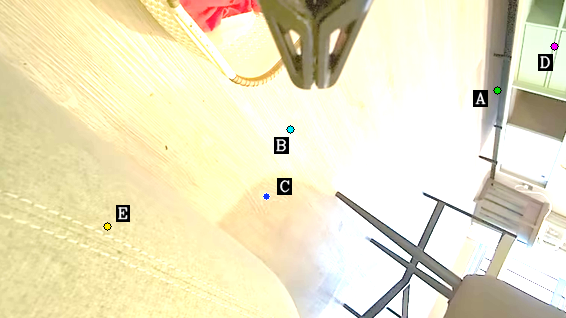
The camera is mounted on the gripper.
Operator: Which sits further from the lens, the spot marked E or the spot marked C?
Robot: spot marked C
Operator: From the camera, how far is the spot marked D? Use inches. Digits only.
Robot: 62.5
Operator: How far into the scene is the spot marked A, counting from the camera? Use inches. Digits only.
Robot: 97.6
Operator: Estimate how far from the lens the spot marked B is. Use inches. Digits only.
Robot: 33.4
